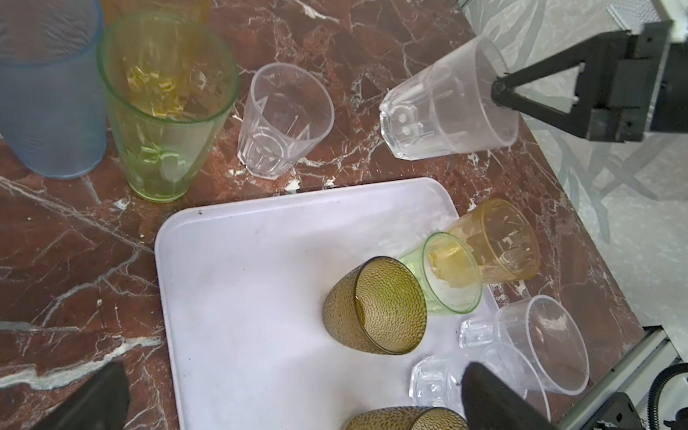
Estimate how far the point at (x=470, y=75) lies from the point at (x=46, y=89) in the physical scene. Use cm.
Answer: 28.1 cm
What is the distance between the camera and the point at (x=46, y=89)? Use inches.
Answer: 6.3 in
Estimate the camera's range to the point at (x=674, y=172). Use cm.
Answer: 62.9 cm
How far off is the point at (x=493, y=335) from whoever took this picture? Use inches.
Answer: 14.9 in
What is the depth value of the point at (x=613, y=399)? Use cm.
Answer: 52.1 cm
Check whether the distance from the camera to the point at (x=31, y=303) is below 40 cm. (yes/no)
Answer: Yes
